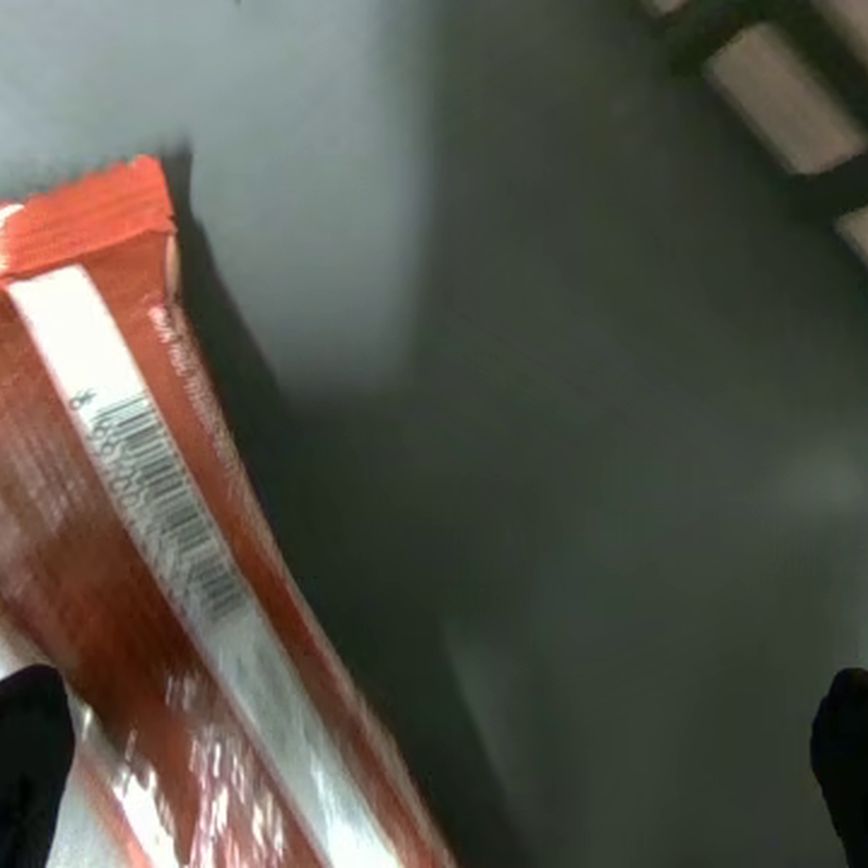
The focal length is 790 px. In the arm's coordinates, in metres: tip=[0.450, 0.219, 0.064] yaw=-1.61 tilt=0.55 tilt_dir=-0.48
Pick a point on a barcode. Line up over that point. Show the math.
Barcode: at (155, 471)
Spot straight below the gripper: (375, 644)
Offset right in the image ~ -0.035 m
Offset up in the image ~ 0.029 m
Image right, in the arm's axes = (cos(yaw), sin(yaw)) = (cos(-1.61), sin(-1.61)) = (-0.039, -0.999)
Image up, in the arm's axes = (-sin(yaw), cos(yaw)) = (0.999, -0.039)
Move = offset right * image right + offset up * image up = -0.035 * (-0.039, -0.999) + 0.029 * (0.999, -0.039) = (0.030, 0.034) m
Target = tip + move = (0.450, 0.219) + (0.030, 0.034) = (0.480, 0.253) m
Length of the move = sqrt(0.030**2 + 0.034**2) = 0.045 m
Already lined up (within 0.02 m)? 0.045 >= 0.02, so no
